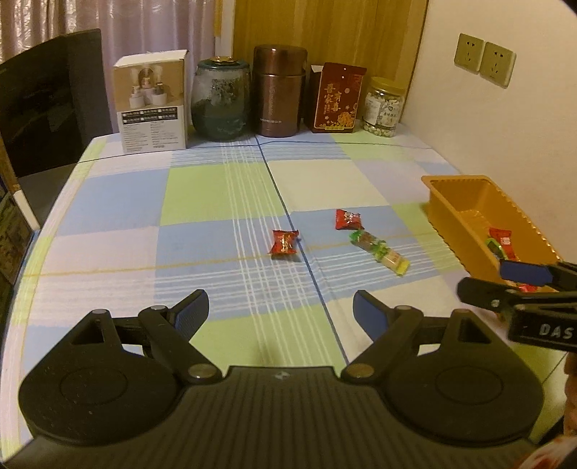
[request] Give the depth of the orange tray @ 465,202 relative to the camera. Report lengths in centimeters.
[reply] 41.2
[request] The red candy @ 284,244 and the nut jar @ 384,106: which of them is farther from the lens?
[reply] nut jar
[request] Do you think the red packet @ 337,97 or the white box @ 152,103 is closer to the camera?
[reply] white box
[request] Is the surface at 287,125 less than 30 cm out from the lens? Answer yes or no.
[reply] no
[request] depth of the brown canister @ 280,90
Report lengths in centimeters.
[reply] 48.7
